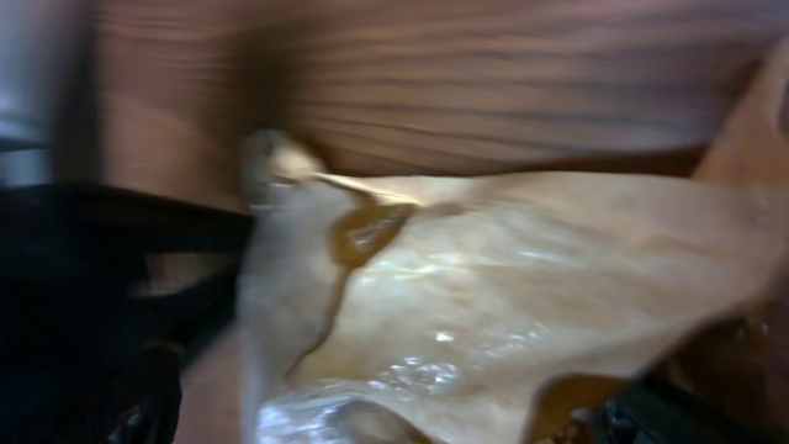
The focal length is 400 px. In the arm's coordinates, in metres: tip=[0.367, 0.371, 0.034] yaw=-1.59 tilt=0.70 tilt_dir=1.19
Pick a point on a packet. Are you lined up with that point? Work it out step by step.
Packet: at (494, 284)
Spot straight below the gripper: (452, 324)
Offset right in the picture ≈ 0.011 m
Offset up in the picture ≈ 0.014 m
Picture right, in the arm's axes = (cos(yaw), sin(yaw)) = (cos(-1.59), sin(-1.59)) = (-0.019, -1.000)
Picture up, in the arm's axes = (-sin(yaw), cos(yaw)) = (1.000, -0.019)
Move = offset right × picture right + offset up × picture up = 0.011 × (-0.019, -1.000) + 0.014 × (1.000, -0.019) = (0.014, -0.011) m
New position = tip + move = (0.367, 0.371) + (0.014, -0.011) = (0.381, 0.360) m
Distance to move = √(0.014² + (-0.011)²) = 0.018 m
Lined up (within 0.02 m)? 0.018 < 0.02, so yes
